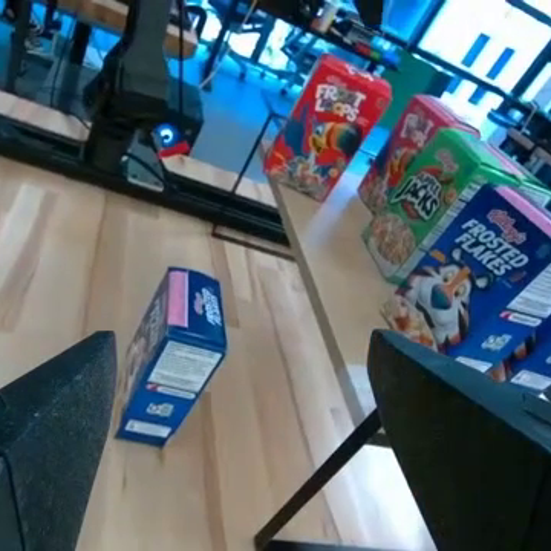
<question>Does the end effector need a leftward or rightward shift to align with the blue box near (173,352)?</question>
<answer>left</answer>
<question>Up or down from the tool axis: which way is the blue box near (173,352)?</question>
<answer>down</answer>
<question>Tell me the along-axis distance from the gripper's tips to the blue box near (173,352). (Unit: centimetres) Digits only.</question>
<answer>18.7</answer>
